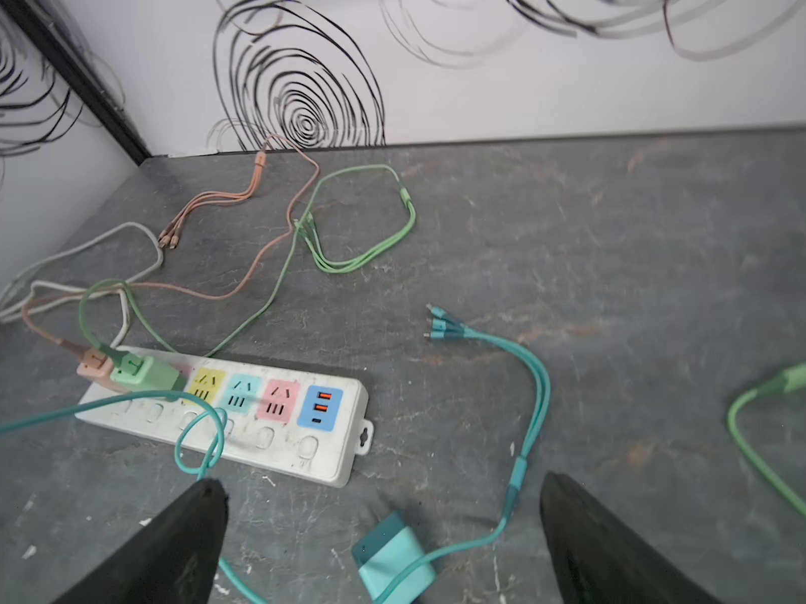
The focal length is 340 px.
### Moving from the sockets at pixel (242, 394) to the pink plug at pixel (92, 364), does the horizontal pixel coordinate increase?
no

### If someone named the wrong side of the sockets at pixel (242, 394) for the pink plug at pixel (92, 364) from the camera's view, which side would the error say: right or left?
right

